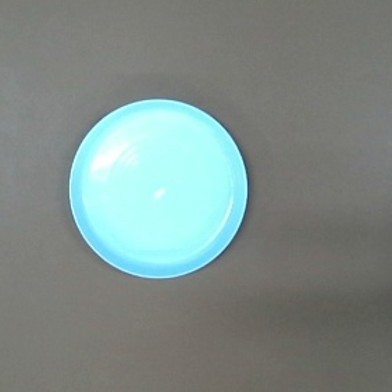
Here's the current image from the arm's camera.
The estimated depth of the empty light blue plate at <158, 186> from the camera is 57.1 cm.
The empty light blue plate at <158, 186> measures 18.7 cm across.
